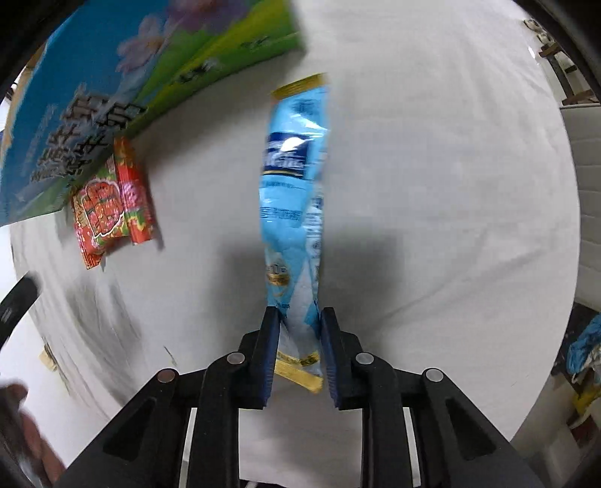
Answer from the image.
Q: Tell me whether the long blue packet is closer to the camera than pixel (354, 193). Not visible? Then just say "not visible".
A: yep
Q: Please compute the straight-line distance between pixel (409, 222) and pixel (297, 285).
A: I'd say 74mm.
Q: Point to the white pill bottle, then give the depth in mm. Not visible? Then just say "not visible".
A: not visible
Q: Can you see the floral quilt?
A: nope
